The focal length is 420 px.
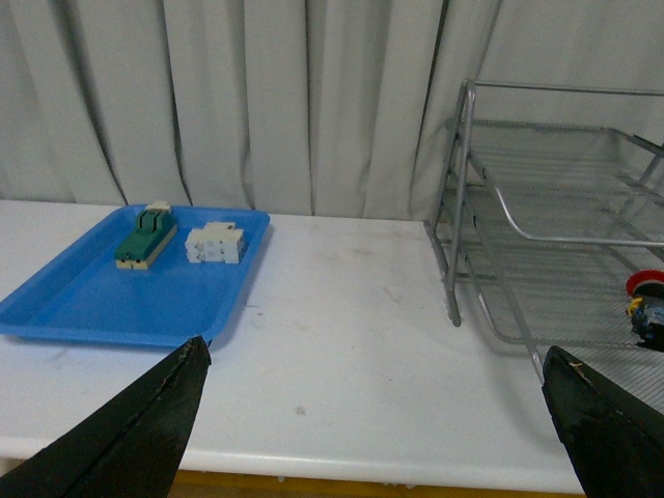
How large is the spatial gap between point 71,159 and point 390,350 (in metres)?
0.625

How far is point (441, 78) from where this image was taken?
604 mm

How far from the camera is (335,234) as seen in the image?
70.8 cm

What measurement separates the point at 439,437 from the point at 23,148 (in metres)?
0.799

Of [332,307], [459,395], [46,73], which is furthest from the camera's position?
[46,73]

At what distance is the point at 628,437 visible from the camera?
72 millimetres

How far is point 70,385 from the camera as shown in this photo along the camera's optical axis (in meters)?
0.417

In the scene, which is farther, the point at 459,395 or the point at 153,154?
the point at 153,154

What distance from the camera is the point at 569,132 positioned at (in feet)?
2.108

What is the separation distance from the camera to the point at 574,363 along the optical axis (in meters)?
0.087

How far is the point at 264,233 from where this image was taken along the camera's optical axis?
2.140ft

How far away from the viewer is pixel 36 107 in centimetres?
67.2

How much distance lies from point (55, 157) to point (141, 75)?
0.778ft

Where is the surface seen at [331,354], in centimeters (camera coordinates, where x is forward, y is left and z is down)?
(46.5, 0.0, 11.1)

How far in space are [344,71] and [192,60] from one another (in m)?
0.225

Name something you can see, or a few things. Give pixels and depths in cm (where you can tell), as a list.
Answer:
- button (647, 296)
- glossy blue tray (74, 307): 52.1 cm
- rack (497, 223)
- white block (215, 245): 59.2 cm
- green-and-cream strip (144, 239): 60.7 cm

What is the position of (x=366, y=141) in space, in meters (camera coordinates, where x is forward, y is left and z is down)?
(0.673, -0.057, -0.184)

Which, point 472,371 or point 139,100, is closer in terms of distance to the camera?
point 472,371
